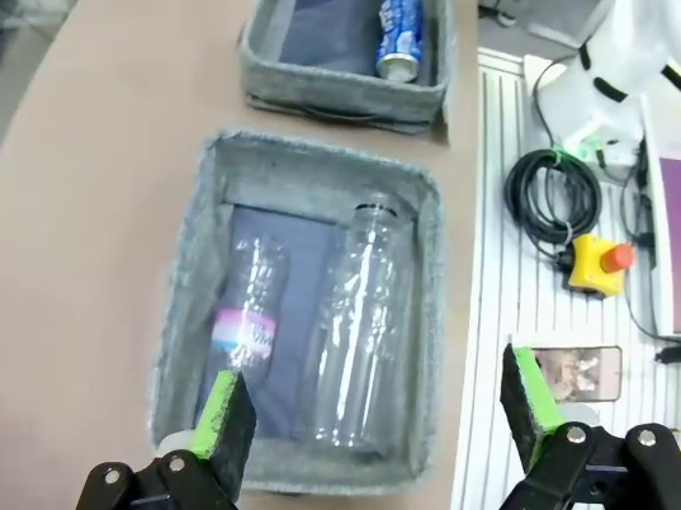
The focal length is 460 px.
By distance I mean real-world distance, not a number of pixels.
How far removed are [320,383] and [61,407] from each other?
27.2 centimetres

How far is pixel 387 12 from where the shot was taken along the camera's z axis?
524 mm

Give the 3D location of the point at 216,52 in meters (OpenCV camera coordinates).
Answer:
(-0.158, -0.255, 0.529)

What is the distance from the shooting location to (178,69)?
517 millimetres

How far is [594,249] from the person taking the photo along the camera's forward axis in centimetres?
59.2

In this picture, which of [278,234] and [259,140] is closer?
[259,140]

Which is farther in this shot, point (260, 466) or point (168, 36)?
point (168, 36)

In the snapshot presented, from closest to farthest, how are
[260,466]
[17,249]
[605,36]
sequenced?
[260,466]
[17,249]
[605,36]

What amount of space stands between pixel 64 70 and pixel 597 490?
671 mm

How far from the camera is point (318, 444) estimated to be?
404mm

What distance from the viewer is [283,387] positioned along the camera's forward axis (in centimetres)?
41.9

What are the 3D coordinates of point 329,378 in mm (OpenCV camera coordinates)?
(-11, 116, 421)

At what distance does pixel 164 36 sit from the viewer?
53.0 centimetres

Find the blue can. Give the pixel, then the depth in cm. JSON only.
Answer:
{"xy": [400, 31], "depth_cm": 50.4}

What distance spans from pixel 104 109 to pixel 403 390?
46.7 centimetres

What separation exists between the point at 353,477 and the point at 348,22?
21.03 inches

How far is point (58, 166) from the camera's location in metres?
0.47

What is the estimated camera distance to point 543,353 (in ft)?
1.84
